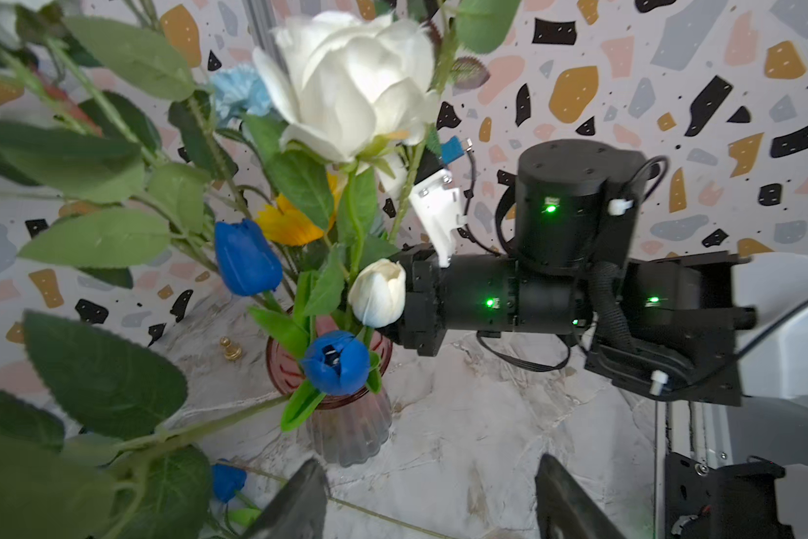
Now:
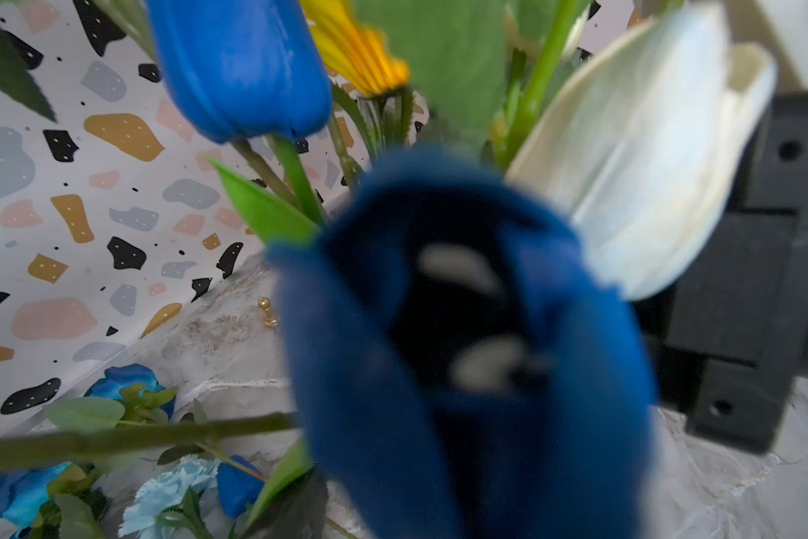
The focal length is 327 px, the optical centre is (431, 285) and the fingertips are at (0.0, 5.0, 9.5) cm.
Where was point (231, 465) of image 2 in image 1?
[221, 464]
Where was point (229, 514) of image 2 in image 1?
[222, 501]
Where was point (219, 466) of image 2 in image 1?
[213, 468]
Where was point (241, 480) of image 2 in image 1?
[229, 473]
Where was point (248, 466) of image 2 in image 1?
[232, 463]
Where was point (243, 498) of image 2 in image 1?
[233, 485]
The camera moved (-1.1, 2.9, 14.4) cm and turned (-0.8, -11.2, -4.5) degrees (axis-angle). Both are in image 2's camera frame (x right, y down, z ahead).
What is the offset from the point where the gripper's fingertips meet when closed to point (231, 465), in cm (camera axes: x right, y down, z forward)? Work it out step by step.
Match in image 1: (221, 464)
Lens distortion: small
Corrected for the turn = (221, 464) rotated by (0.8, 11.2, 4.5) degrees = (292, 428)
Parallax in x = 292 − 231 = 61 px
Pixels from centre = 292 − 431 = -139 px
Depth = (focal length × move right − pixels from centre × move ahead) ÷ parallax = (327 × (-1.1) − (-139) × 14.4) ÷ 61 = (-359.7 − (-2001.6)) ÷ 61 = 1641.9 ÷ 61 = 26.9 cm
Right of the camera ≈ -16.4 cm
Down from the camera ≈ 13.8 cm
From the fingertips = (right, down, depth) − fingertips = (-16.4, 13.8, 26.9) − (0.0, 5.0, 9.5) = (-16.4, 8.8, 17.4) cm
If I closed now, would that point be between the fingertips? no
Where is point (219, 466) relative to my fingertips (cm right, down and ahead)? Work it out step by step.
Match in image 1: (213, 468)
Lens distortion: small
Corrected for the turn = (213, 468) rotated by (0.8, 11.2, 4.5) degrees = (285, 430)
Parallax in x = 285 − 219 = 66 px
Pixels from centre = 285 − 431 = -146 px
Depth = (focal length × move right − pixels from centre × move ahead) ÷ parallax = (327 × (-1.1) − (-146) × 14.4) ÷ 66 = (-359.7 − (-2102.4)) ÷ 66 = 1742.7 ÷ 66 = 26.4 cm
Right of the camera ≈ -17.1 cm
Down from the camera ≈ 13.6 cm
From the fingertips = (right, down, depth) − fingertips = (-17.1, 13.6, 26.4) − (0.0, 5.0, 9.5) = (-17.1, 8.6, 16.9) cm
If I closed now, would that point be between the fingertips? no
